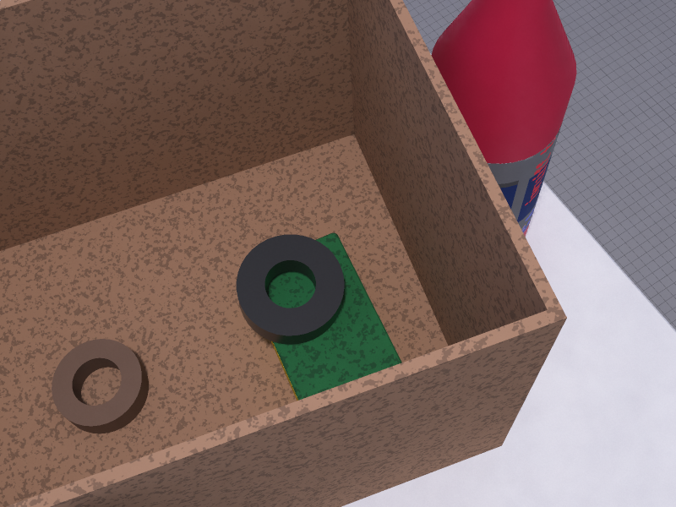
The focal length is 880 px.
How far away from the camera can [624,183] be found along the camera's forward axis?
1369 millimetres

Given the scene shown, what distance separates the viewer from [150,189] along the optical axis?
24.91 inches

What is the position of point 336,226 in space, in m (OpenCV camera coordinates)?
(-0.001, -0.020, 0.630)

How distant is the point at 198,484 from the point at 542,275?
174mm

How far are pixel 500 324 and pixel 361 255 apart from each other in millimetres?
193

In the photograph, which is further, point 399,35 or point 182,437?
point 182,437

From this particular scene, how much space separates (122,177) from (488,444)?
11.95 inches

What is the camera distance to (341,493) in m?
0.510

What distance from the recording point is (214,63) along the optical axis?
1.772ft

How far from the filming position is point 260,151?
0.640 m

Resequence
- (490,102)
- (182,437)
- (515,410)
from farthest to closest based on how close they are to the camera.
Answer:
(182,437) > (515,410) > (490,102)

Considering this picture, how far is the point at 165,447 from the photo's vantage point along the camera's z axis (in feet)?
1.854

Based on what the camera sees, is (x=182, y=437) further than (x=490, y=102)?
Yes

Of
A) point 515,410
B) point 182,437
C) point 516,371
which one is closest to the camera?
point 516,371

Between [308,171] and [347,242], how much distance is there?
6.6cm

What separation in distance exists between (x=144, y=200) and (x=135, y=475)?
1.090 feet

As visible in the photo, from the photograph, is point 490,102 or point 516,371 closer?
point 516,371

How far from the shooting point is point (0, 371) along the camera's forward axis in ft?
1.946

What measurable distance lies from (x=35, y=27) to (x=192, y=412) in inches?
10.13

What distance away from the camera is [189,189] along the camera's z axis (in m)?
0.649

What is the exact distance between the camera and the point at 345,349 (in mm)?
552

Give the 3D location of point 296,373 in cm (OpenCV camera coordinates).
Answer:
(-2.6, 7.4, 54.6)

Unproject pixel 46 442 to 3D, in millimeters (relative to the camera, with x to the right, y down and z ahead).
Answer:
(-190, 123, 570)
